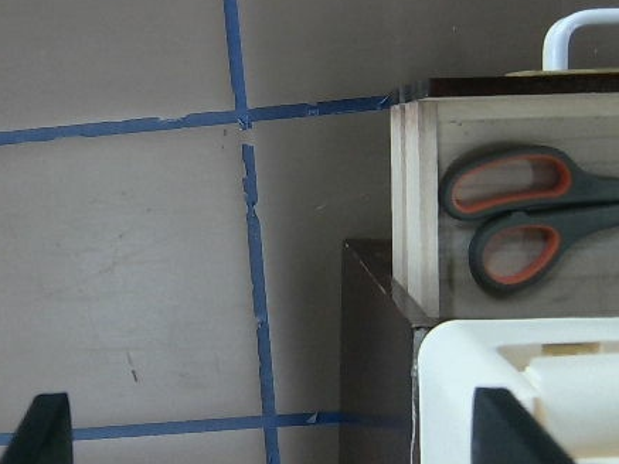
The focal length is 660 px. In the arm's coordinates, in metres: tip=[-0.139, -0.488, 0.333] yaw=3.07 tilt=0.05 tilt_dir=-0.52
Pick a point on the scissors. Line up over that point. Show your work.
Scissors: at (560, 203)
Going straight down, the gripper lands at: (253, 210)
Offset right in the picture: about 0.166 m
Offset up in the picture: about 0.022 m
Picture right, in the arm's axes = (cos(yaw), sin(yaw)) = (cos(3.07), sin(3.07)) = (-0.997, 0.072)
Picture up, in the arm's axes = (-sin(yaw), cos(yaw)) = (-0.072, -0.997)
Move = offset right * picture right + offset up * picture up = 0.166 * (-0.997, 0.072) + 0.022 * (-0.072, -0.997) = (-0.167, -0.010) m
Target = tip + move = (-0.139, -0.488) + (-0.167, -0.010) = (-0.306, -0.498) m
Length of the move = sqrt((-0.167)^2 + (-0.010)^2) = 0.167 m
Already lined up (within 0.02 m)? 0.167 >= 0.02, so no
